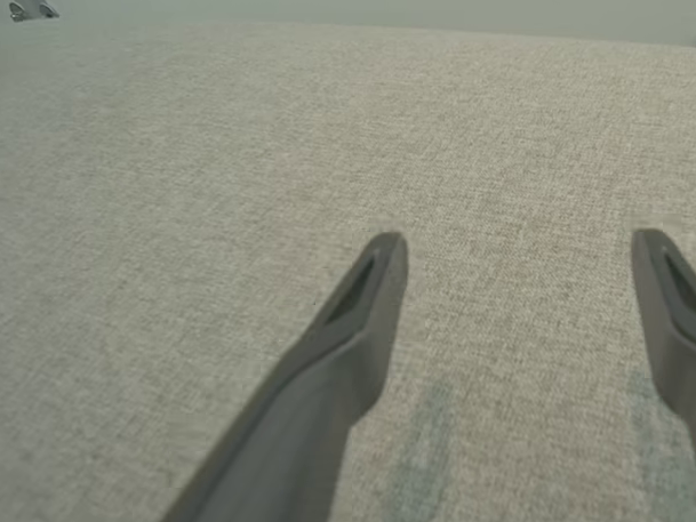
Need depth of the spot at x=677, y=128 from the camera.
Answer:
Estimated at 17.9 centimeters.
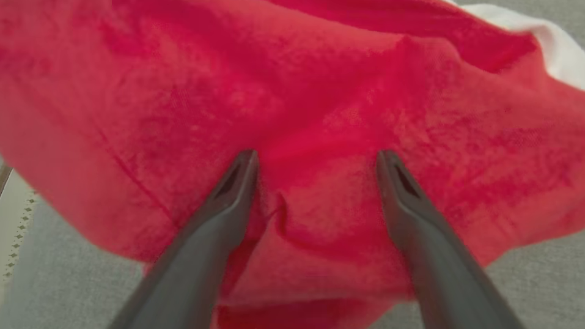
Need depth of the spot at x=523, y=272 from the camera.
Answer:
Estimated at 10.3 centimeters.
